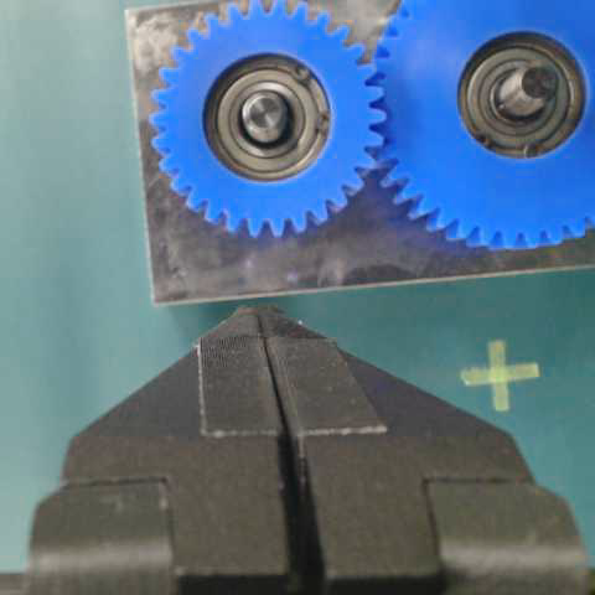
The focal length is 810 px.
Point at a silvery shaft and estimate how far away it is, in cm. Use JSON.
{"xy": [264, 114], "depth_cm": 20.7}
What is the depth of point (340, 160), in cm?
21.1
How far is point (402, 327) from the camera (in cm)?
28.6
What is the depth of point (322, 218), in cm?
21.2
